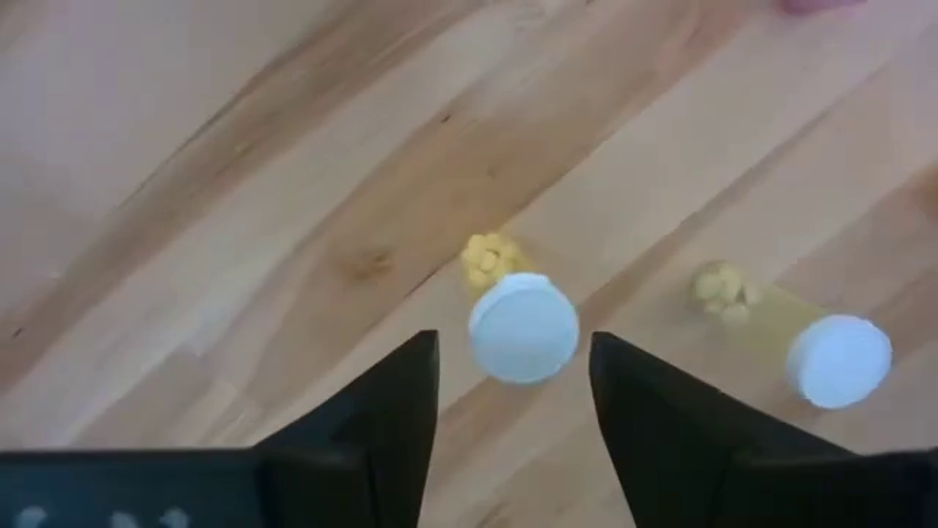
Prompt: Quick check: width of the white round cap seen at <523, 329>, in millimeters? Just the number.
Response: 26

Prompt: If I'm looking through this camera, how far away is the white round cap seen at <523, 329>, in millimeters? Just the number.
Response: 112

